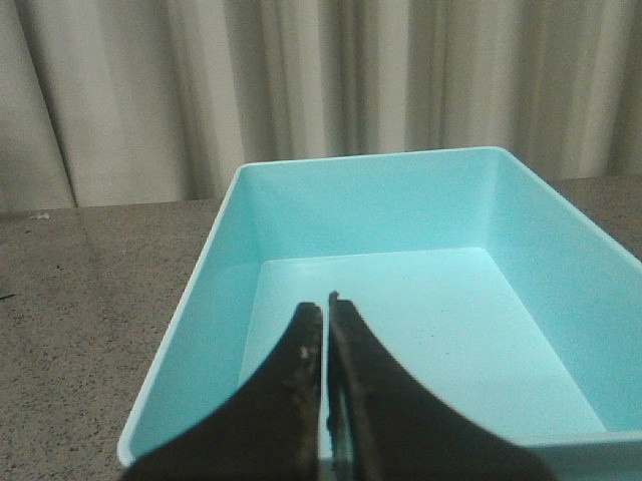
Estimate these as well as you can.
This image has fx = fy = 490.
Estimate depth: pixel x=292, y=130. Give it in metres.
0.641m
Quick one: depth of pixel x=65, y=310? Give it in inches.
17.1in
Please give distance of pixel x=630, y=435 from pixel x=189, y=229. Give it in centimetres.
47.9cm
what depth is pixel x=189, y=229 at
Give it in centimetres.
56.6cm
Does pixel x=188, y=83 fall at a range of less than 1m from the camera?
yes
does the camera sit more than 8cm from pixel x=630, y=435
yes
